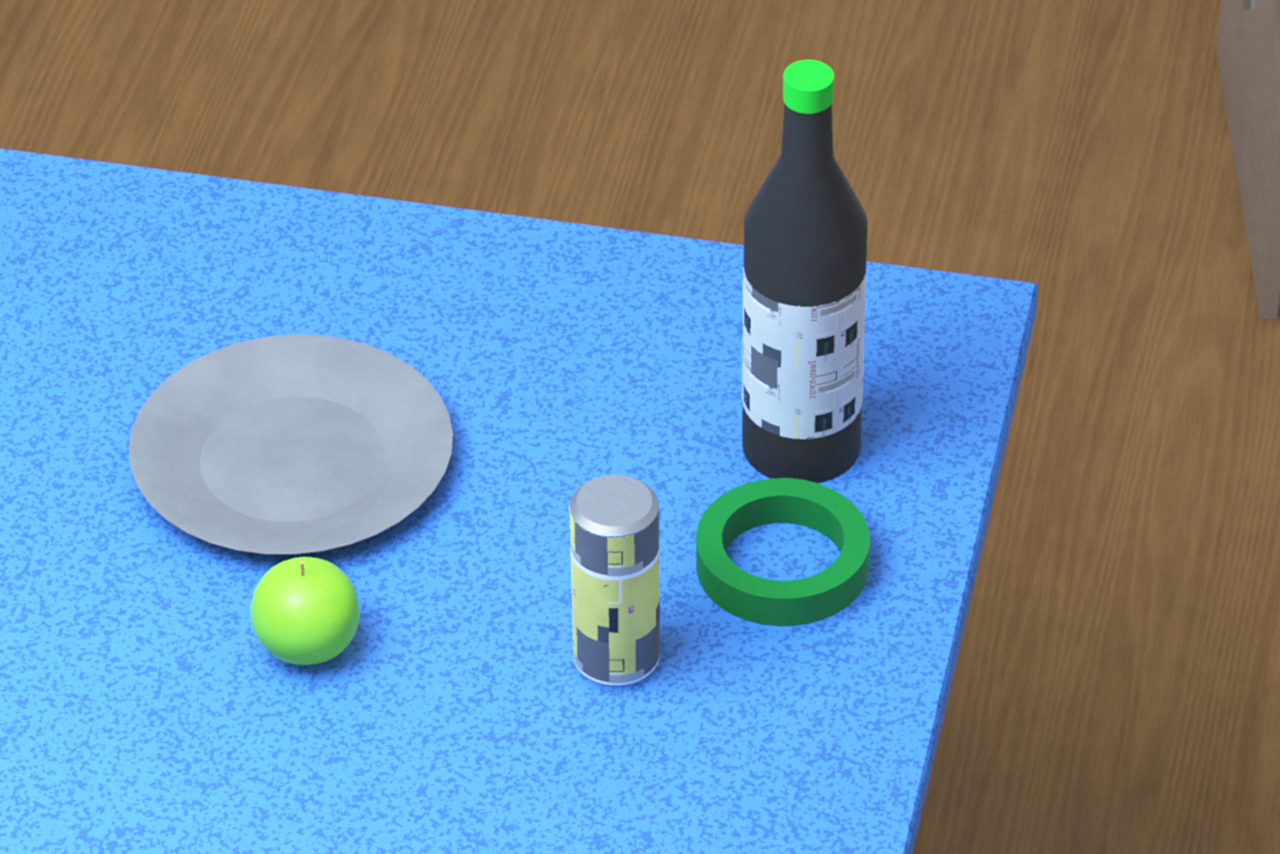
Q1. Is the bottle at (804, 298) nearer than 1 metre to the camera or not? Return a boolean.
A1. false

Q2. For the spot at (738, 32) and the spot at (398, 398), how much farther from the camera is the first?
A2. 1.29 metres.

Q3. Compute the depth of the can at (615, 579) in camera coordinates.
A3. 3.04 metres, roughly.

